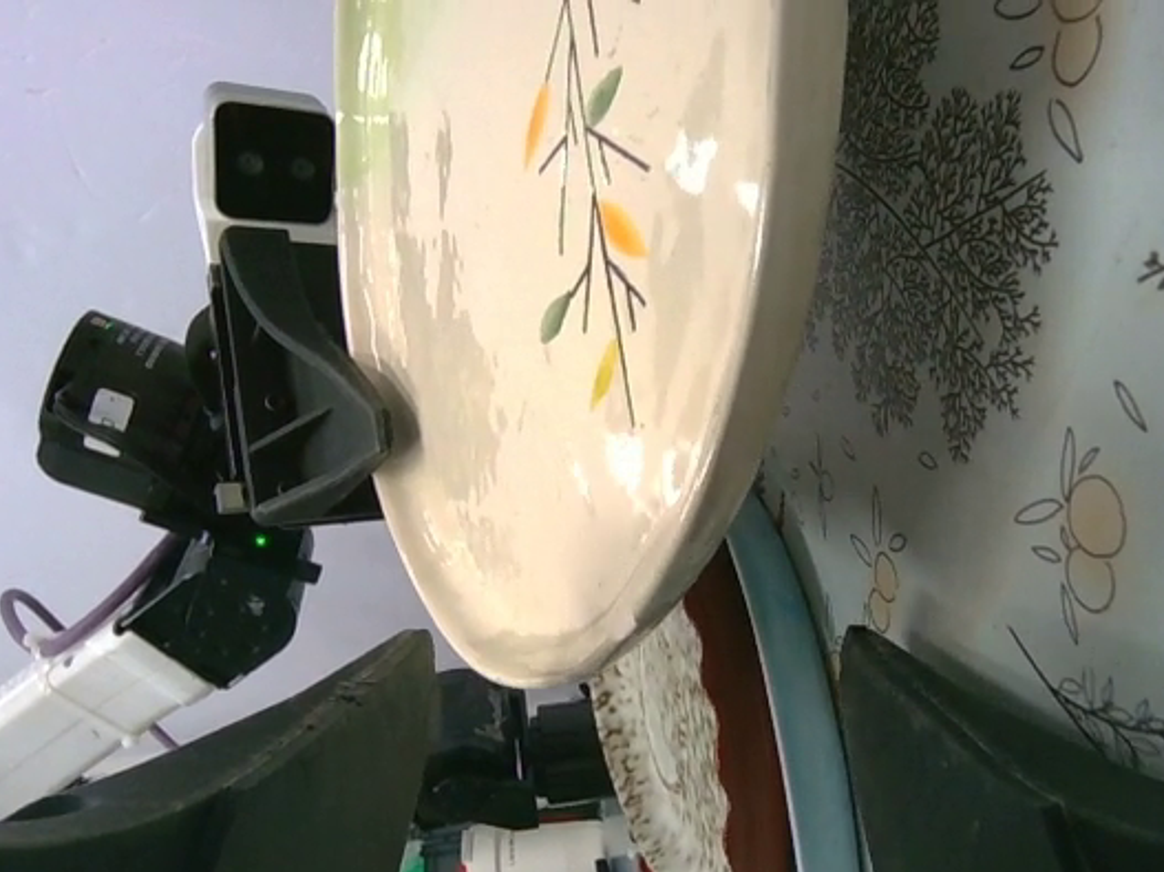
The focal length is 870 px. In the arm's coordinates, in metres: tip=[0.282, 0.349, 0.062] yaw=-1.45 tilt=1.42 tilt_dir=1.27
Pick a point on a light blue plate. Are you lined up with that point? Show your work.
Light blue plate: at (794, 667)
Where the gripper would land if it went straight down: (899, 627)
Offset right in the image ≈ -0.027 m
Offset up in the image ≈ -0.026 m
Image right, in the arm's axes = (cos(yaw), sin(yaw)) = (cos(-1.45), sin(-1.45)) = (0.121, -0.993)
Image up, in the arm's axes = (-sin(yaw), cos(yaw)) = (0.993, 0.121)
Move = offset right × image right + offset up × image up = -0.027 × (0.121, -0.993) + (-0.026) × (0.993, 0.121) = (-0.029, 0.024) m
Target = tip + move = (0.282, 0.349) + (-0.029, 0.024) = (0.253, 0.373) m
Length of the move = √((-0.029)² + 0.024²) = 0.038 m
Lined up (within 0.02 m)? 0.038 ≥ 0.02, so no
